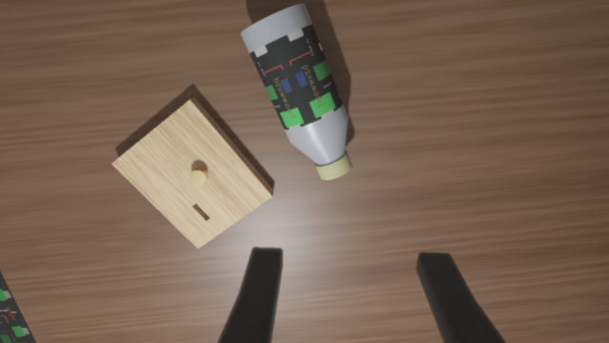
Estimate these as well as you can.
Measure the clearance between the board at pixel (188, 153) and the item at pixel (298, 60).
~1.9 in

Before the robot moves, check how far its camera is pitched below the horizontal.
~70 degrees

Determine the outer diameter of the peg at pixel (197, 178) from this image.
~0.6 in

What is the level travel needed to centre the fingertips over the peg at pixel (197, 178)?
~4.3 in

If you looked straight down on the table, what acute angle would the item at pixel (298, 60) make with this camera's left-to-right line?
~67 degrees

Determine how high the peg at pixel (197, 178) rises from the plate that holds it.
~0.3 in

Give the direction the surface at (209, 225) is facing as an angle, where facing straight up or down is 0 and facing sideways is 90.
~1 degree

